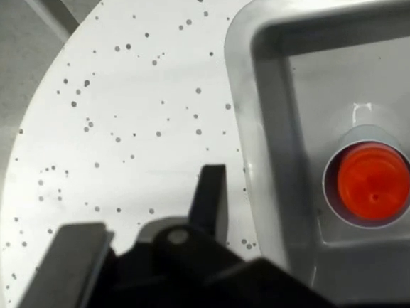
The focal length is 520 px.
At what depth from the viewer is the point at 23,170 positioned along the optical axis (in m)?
0.331

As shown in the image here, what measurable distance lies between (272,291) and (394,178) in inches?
6.46

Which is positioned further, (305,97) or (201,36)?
(305,97)

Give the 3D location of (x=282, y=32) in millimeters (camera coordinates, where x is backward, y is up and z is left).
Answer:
(-285, 68, -43)

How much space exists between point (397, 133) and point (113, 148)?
172 mm

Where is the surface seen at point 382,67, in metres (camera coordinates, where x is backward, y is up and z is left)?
(-0.311, 0.054, -0.110)

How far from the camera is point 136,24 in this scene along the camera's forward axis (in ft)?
0.938

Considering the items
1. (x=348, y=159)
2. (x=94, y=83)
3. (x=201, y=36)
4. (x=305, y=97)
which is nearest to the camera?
(x=348, y=159)

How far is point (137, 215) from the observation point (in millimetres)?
313

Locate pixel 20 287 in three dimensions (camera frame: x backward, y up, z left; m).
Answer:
(-0.350, -0.082, 0.111)

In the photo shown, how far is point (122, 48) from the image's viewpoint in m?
0.292

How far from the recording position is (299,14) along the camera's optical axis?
25.7 cm

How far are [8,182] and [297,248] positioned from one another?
0.583ft

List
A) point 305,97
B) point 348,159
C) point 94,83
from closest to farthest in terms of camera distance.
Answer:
point 348,159, point 94,83, point 305,97

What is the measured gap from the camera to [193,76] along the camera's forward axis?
28.3 cm

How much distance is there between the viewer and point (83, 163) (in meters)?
0.317

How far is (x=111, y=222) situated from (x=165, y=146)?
59mm

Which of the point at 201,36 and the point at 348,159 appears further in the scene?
the point at 201,36

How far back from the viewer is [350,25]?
31.0cm

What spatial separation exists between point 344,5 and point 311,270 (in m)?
0.161

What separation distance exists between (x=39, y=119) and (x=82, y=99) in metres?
0.031

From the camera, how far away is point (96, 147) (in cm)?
31.2
